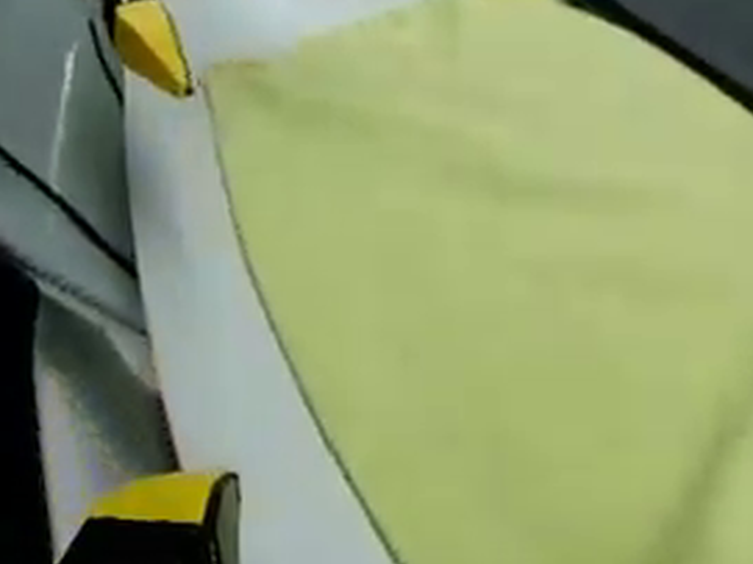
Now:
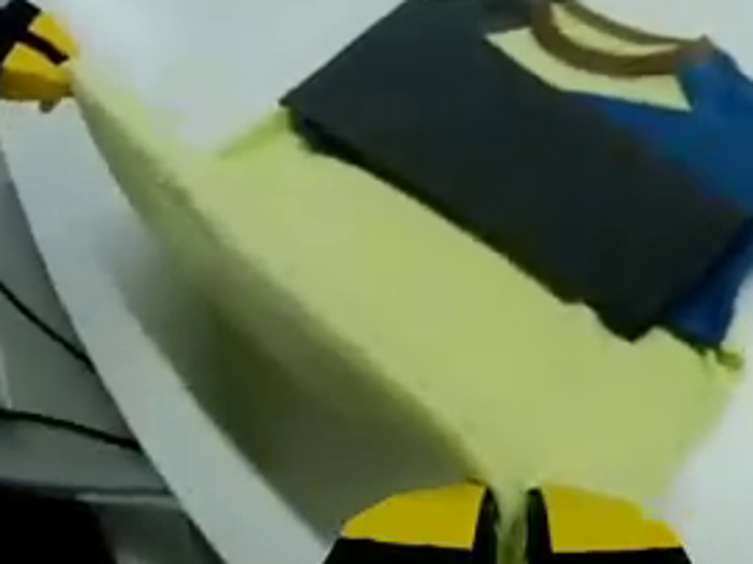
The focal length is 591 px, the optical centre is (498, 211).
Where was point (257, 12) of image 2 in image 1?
out of view
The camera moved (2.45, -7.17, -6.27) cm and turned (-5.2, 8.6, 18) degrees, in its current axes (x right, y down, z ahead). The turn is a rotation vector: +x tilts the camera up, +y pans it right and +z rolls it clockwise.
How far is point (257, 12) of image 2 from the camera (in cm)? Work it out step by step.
Match in image 1: out of view, so can't triangulate
Depth ≈ 51.0 cm
